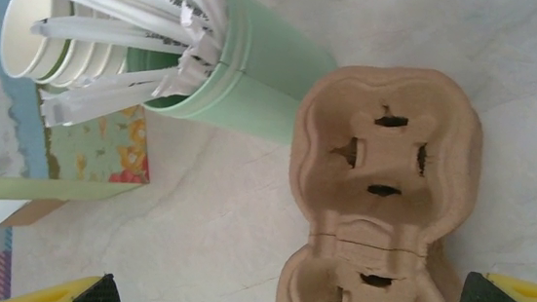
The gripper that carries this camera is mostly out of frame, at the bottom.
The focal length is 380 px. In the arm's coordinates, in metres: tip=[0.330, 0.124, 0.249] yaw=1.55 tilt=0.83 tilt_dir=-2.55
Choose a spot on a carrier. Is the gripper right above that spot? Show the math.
Carrier: at (385, 207)
Where the gripper would land: (424, 254)
Offset right in the image ≈ -0.025 m
Offset up in the image ≈ 0.026 m
Image right, in the arm's axes = (cos(yaw), sin(yaw)) = (cos(1.55), sin(1.55)) = (0.021, 1.000)
Image up, in the arm's axes = (-sin(yaw), cos(yaw)) = (-1.000, 0.021)
Move = offset right · image right + offset up · image up = -0.025 · (0.021, 1.000) + 0.026 · (-1.000, 0.021) = (-0.027, -0.024) m
Target = tip + move = (0.330, 0.124) + (-0.027, -0.024) = (0.303, 0.100) m
Length of the move = √((-0.027)² + (-0.024)²) = 0.036 m
Lined up (within 0.02 m)? 0.036 ≥ 0.02, so no
